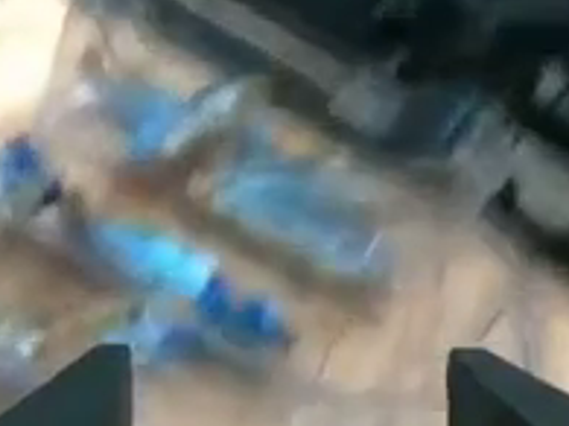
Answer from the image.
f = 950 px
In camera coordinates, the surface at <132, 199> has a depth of 41.1 cm.
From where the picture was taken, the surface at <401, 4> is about 54.5 cm away.
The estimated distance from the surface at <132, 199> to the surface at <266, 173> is 9.5 cm.
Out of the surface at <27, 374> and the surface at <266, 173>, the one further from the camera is the surface at <266, 173>.
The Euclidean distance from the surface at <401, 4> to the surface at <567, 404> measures 47.5 cm.
